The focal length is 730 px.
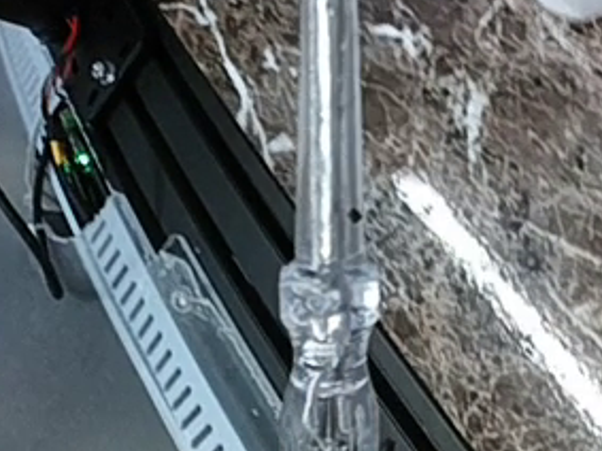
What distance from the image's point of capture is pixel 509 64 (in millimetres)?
254

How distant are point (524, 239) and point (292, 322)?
0.177 metres

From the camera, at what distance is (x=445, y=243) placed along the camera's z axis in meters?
0.266

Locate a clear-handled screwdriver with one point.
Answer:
(324, 194)

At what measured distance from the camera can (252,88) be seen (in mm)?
334

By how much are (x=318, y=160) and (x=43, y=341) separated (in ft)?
1.255

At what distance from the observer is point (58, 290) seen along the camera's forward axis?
1.281ft

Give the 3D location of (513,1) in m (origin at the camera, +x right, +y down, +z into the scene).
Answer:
(0.079, -0.082, 0.254)

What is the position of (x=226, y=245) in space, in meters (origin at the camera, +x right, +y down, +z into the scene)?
(-0.035, 0.010, 0.341)

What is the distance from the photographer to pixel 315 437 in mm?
87

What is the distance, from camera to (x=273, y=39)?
1.077 feet

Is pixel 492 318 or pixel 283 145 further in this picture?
pixel 283 145

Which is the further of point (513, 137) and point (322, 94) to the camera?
point (513, 137)

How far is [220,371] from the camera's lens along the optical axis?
12.94 inches

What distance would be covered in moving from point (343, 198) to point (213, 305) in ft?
0.838

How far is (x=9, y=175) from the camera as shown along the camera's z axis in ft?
1.537

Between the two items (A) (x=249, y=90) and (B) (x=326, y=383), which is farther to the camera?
(A) (x=249, y=90)

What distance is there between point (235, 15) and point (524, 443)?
23.6cm
